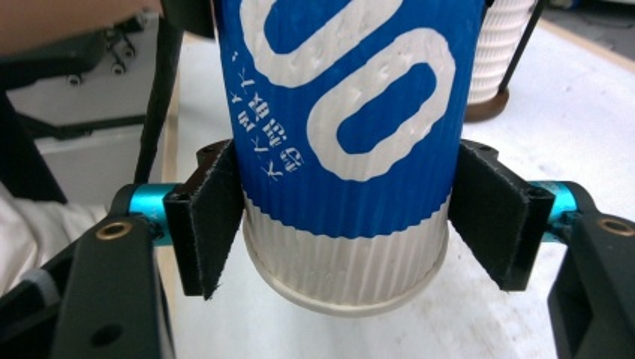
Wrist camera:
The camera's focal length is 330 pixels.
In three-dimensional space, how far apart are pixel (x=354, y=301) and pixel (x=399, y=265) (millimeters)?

17

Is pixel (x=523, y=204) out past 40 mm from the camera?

Yes

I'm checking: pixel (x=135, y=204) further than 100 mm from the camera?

No

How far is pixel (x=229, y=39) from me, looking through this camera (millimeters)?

75

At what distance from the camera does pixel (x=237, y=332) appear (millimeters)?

184

